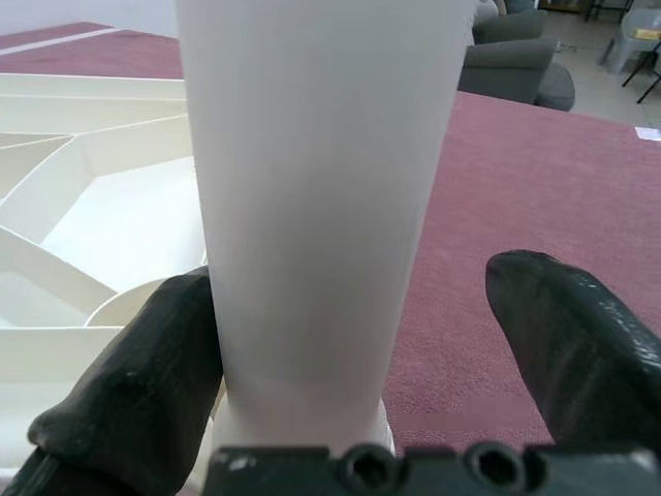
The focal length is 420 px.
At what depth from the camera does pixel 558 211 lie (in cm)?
34.7

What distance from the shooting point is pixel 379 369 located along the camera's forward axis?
0.085 metres

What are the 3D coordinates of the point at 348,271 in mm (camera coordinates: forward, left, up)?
(66, -3, -4)

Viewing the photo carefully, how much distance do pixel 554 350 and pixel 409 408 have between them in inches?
4.71

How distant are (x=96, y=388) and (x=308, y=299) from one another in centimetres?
3.3

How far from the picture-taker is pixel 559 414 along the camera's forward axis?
0.073m

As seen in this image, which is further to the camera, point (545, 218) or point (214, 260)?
point (545, 218)

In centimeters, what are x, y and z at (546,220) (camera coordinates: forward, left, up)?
(33.4, -17.1, 1.8)

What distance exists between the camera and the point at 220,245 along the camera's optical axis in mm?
68

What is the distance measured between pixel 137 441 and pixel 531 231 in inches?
12.35

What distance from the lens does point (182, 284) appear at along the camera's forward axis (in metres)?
0.079

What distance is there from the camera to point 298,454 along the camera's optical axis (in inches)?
2.14

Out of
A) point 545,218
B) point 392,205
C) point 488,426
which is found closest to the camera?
point 392,205

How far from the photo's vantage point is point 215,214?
2.58 inches

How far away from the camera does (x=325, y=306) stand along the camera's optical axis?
0.068 m

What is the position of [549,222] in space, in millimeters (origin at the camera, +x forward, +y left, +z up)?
(331, -172, 16)

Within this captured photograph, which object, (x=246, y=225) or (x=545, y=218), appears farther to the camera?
(x=545, y=218)

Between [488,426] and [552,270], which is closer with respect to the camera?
[552,270]

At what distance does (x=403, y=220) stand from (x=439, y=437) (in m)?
0.139

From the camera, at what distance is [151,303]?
0.075 meters

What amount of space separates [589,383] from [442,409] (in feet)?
0.416

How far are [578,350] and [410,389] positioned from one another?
5.14 inches

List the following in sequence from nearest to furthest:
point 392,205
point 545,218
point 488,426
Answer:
point 392,205 < point 488,426 < point 545,218
